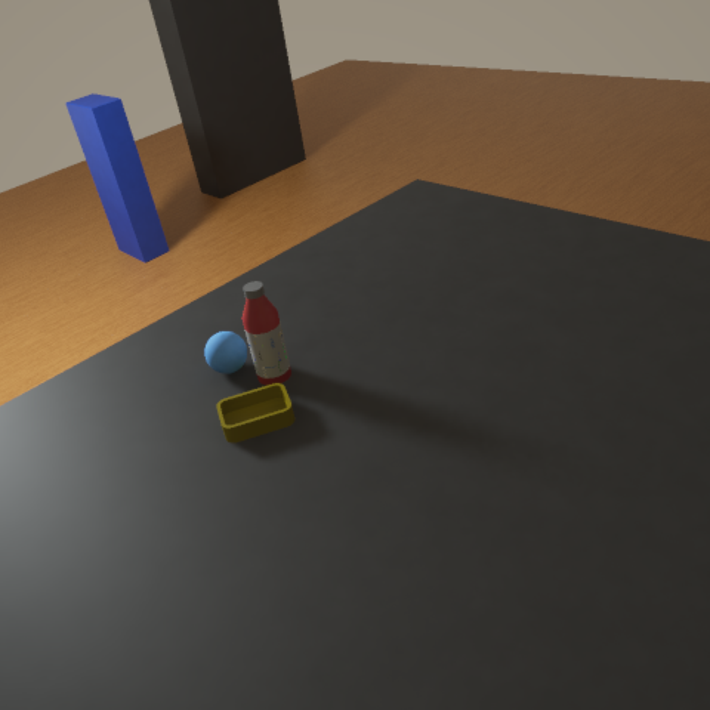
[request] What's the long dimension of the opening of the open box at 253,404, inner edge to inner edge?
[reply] 0.09 m
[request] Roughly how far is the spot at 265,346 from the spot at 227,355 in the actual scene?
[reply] 0.08 m
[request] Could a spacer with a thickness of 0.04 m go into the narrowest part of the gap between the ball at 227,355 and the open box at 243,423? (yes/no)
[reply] yes
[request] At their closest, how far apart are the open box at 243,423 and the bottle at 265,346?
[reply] 0.03 m
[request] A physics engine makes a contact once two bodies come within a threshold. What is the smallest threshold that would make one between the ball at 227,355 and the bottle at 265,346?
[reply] 0.02 m
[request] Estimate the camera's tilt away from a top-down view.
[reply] 55°
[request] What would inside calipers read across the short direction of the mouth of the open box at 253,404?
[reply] 0.06 m
